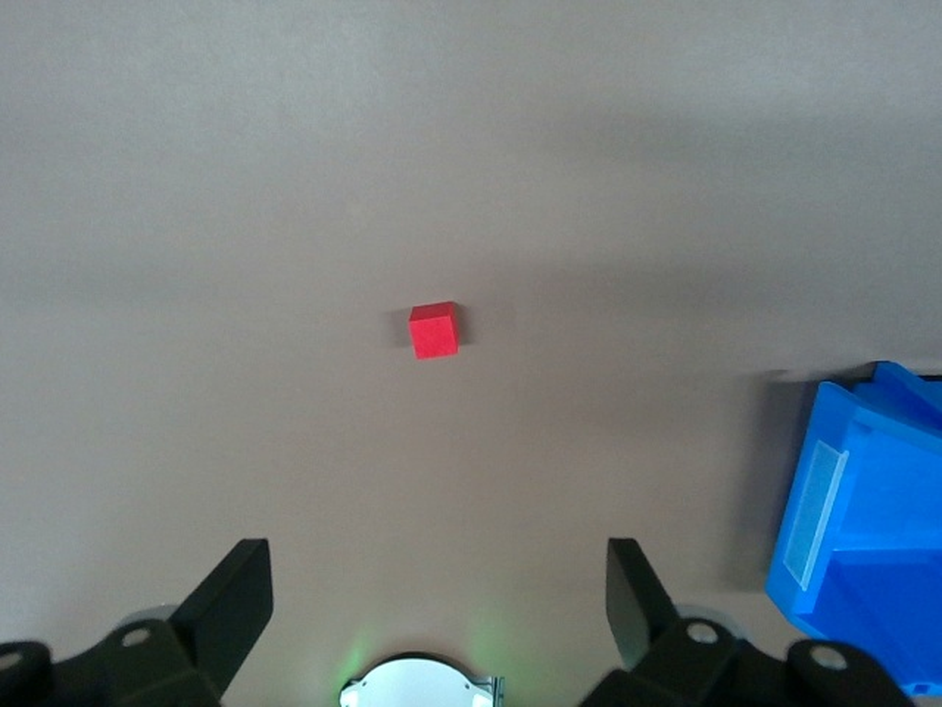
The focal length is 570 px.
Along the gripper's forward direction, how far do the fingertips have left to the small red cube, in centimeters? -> 30.0cm
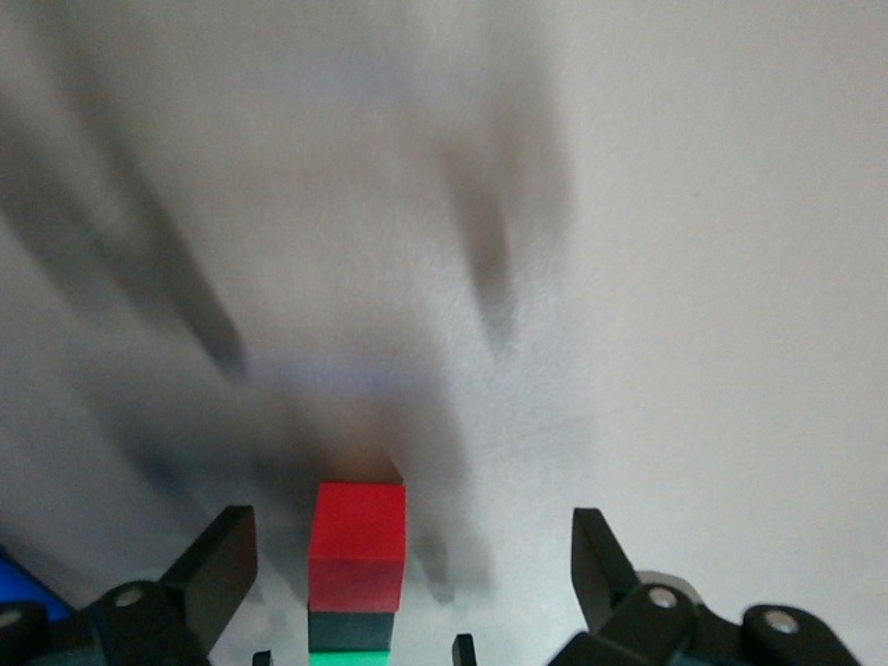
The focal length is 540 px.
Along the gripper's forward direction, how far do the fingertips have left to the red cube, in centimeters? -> 2.7cm
